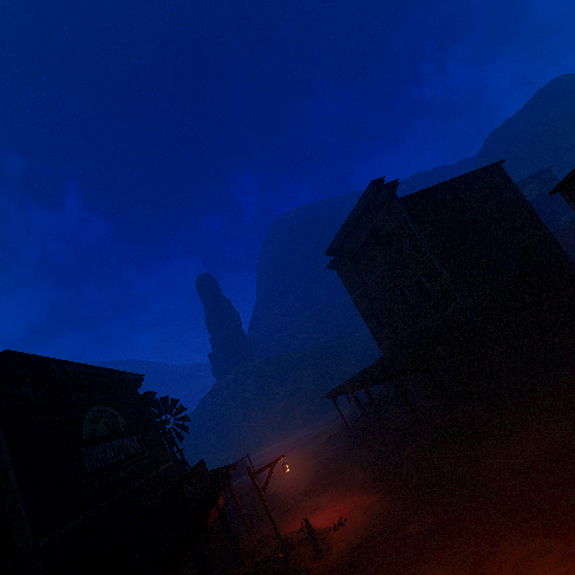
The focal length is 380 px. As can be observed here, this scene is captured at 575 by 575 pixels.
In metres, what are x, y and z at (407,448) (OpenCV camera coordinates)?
(6.21, 8.17, 19.17)

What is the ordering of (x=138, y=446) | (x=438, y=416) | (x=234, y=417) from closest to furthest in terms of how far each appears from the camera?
(x=138, y=446)
(x=438, y=416)
(x=234, y=417)

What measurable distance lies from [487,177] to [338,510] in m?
19.1

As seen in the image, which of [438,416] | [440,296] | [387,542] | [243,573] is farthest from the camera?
[440,296]

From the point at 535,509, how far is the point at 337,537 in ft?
23.7

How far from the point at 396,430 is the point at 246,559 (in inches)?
407

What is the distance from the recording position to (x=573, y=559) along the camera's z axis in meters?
7.17

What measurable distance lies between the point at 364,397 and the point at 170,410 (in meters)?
25.7

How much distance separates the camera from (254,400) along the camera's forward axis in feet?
215

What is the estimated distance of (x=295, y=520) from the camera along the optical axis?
18.1m

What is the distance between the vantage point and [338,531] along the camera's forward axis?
14.2 m

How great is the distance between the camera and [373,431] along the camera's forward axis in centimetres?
2354

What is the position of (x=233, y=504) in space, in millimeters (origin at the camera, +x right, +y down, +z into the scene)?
(-3114, 12871, 23112)

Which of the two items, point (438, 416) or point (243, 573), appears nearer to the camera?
point (243, 573)

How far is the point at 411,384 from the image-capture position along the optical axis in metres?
25.2

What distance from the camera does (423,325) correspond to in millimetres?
21291

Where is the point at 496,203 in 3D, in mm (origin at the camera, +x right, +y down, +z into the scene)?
(11886, -4741, 20518)

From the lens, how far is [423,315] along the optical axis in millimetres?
20951

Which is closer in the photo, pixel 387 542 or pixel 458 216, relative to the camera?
pixel 387 542

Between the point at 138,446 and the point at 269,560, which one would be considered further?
the point at 138,446

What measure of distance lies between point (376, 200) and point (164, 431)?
17.2 m

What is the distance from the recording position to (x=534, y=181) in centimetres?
4804

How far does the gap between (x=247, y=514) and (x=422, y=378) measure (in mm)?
13064
